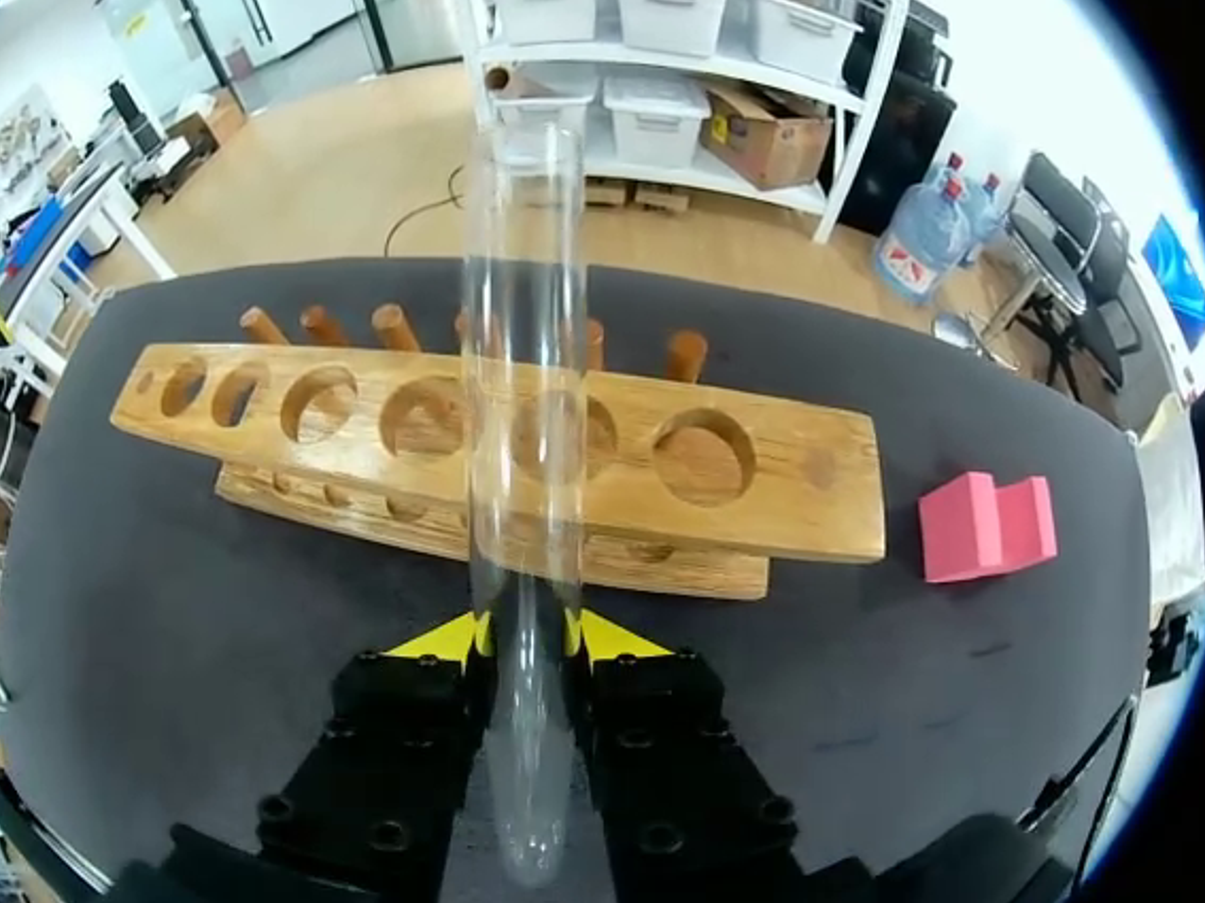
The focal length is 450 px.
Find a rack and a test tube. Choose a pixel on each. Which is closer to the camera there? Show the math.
Rack: at (604, 160), depth ≈ 118.7 cm
Test tube: at (523, 302), depth ≈ 8.3 cm
Comparison: 8.3 < 118.7
Closer to the camera: test tube
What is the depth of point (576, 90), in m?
1.04
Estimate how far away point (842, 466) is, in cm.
8.3
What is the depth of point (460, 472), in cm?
8.4
